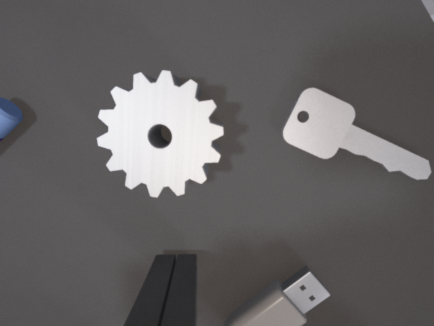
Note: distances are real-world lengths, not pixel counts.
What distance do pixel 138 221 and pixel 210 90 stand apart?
5.4 cm

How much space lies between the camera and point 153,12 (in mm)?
91

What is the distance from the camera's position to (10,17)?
0.092 m

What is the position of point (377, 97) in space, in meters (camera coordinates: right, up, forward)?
(0.053, 0.022, 0.094)

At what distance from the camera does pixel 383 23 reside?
9.0cm

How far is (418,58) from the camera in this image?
0.092 meters

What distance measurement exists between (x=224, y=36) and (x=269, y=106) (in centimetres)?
2.7

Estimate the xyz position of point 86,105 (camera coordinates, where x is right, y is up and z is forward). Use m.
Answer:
(-0.044, 0.020, 0.097)

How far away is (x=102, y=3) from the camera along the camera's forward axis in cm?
9.1

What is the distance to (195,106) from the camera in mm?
79

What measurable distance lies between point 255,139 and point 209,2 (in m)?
0.046

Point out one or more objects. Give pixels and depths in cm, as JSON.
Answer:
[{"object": "key", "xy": [339, 132], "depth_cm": 9.3}, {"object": "gear", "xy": [148, 140], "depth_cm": 8.1}]

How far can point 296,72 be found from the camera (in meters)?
0.093

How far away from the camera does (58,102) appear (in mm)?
97
